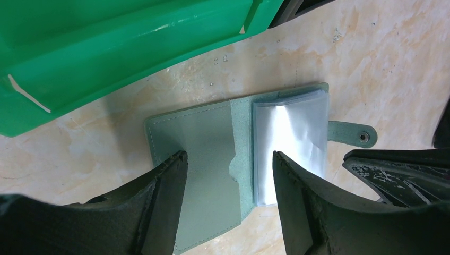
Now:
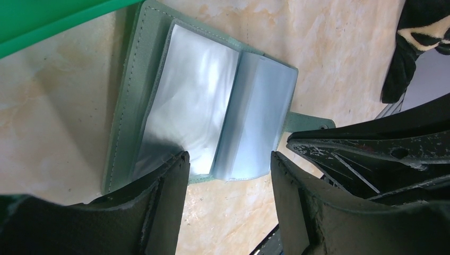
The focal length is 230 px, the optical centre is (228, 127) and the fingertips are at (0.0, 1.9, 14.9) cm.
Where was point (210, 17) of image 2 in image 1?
[267, 56]
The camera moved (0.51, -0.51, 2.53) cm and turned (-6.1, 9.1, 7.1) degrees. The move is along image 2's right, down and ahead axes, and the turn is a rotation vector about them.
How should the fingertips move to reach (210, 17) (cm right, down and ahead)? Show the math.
Match in image 1: (267, 56)
Lens distortion: small
With the camera's turn undone = (267, 56) rotated by (6.1, -9.1, -7.1) degrees = (220, 27)
Disparity in x = 220 - 210 = 10 px
Pixels from centre = 220 - 228 = -8 px
Depth = (focal length · move right - pixels from centre · move ahead) / disparity = (230 · 0.51 - (-8) · 2.53) / 10 = (117.3 - (-20.24)) / 10 = 137.54 / 10 = 13.8 cm
Right of the camera = (x - centre x) · depth / focal length = (210 - 228) · 13.8 / 230 = -1.1 cm
Down from the camera = (y - centre y) · depth / focal length = (17 - 127) · 13.8 / 230 = -6.6 cm
Offset = (right, down, depth) - fingertips = (-1.1, -6.6, 13.8) - (0.0, 1.9, 14.9) = (-1.1, -8.5, -1.1) cm
Between the fingers? no
